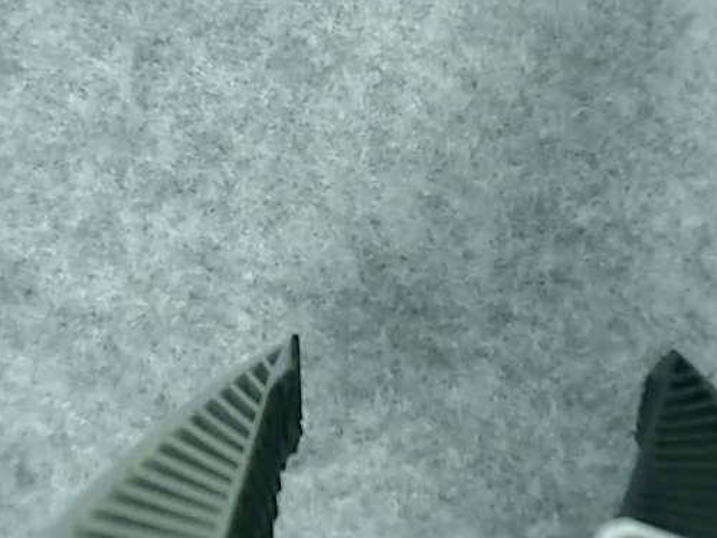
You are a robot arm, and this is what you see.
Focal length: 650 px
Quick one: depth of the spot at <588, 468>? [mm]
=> About 173mm.
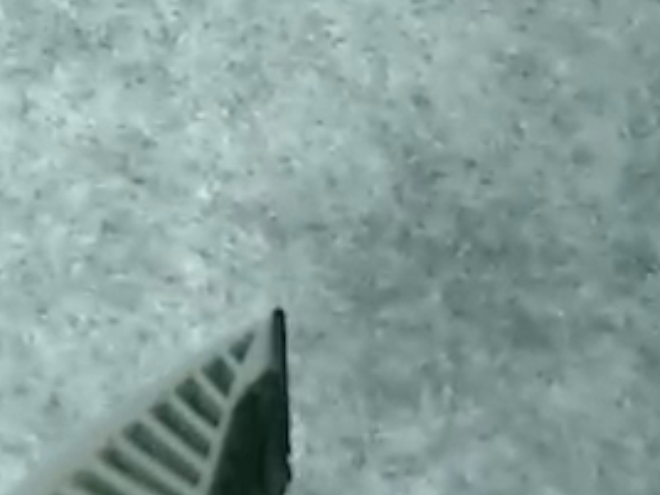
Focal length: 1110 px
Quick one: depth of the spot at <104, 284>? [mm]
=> About 156mm.
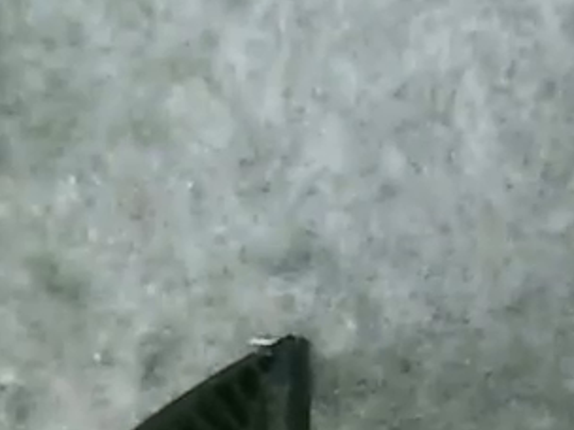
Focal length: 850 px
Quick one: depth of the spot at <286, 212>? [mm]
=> About 111mm.
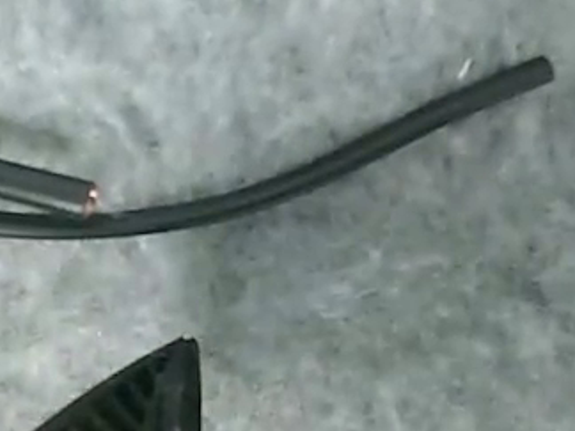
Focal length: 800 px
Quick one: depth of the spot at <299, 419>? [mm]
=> About 130mm.
